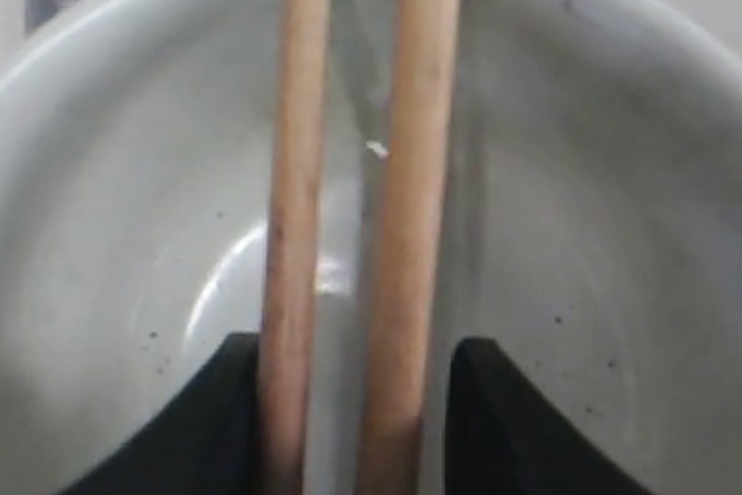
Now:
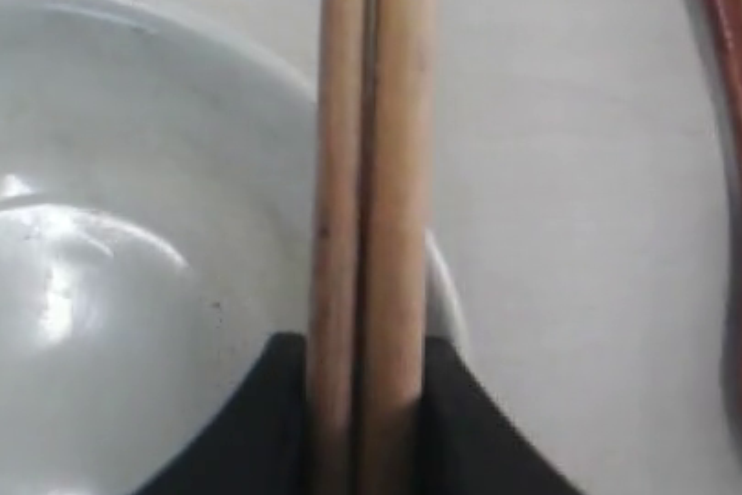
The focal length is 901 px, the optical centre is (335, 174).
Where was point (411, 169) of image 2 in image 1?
moved
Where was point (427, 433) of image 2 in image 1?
on the gripper
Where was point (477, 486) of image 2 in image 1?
on the gripper
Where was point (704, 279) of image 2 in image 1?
out of view
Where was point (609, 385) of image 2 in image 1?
out of view
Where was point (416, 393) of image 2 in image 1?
on the gripper
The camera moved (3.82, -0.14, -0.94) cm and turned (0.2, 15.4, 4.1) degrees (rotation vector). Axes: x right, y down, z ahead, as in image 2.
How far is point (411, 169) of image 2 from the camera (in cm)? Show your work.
In image 1: it moved, so can't triangulate
Depth by eye ≈ 10.0 cm
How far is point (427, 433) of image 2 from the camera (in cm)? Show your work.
In image 1: it moves with the camera, so can't triangulate
Depth by eye ≈ 9.5 cm
